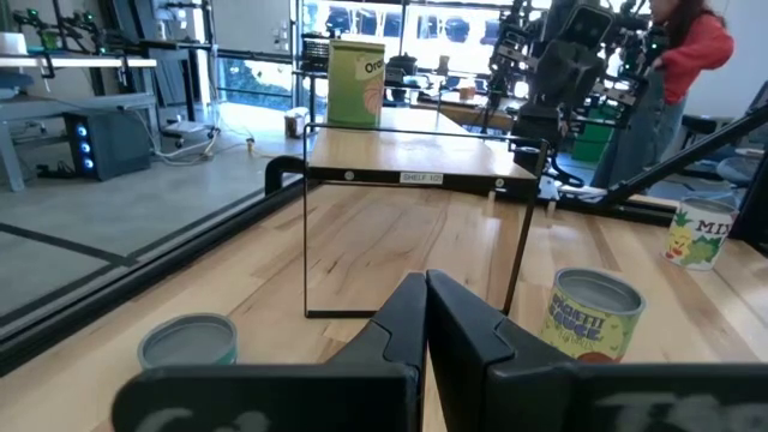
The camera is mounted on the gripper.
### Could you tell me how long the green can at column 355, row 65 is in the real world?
8.9 centimeters.

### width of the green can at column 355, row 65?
6.1 centimeters.

